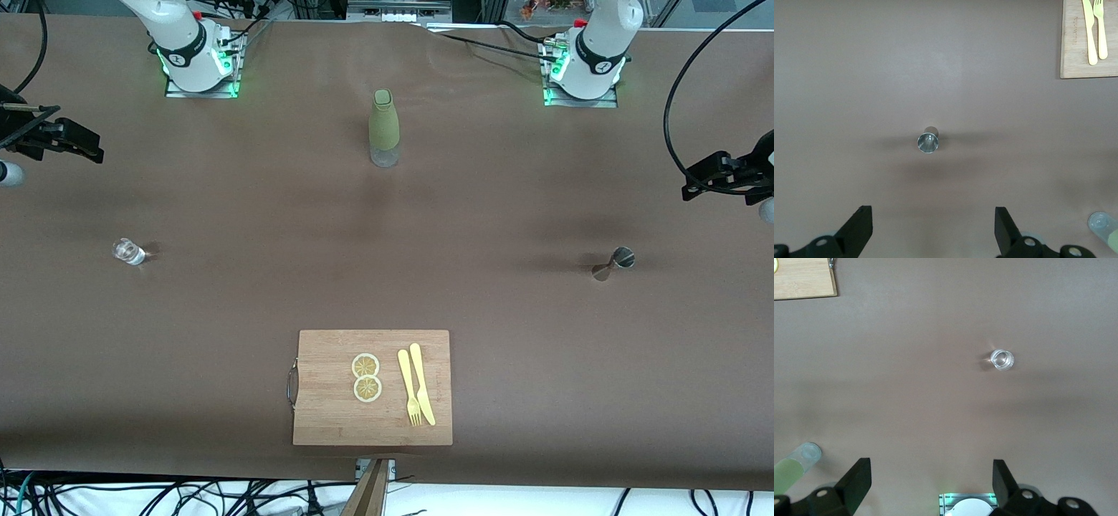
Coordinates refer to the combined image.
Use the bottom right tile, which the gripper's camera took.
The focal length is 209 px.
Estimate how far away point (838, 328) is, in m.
0.55
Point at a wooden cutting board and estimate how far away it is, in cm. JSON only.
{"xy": [800, 282], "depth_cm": 50.4}
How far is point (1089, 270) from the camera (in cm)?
49.2
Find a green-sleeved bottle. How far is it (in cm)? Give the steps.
Pixel: (795, 465)
Opposite edges: (784, 458), (801, 476)
Span in the image = sqrt((801 - 784)^2 + (476 - 458)^2) = 25 px
Actual span: about 6.9 cm
Depth = focal length * actual span / span in the image = 209 * 6.9 / 25 = 57.7 cm
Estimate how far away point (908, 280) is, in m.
0.51
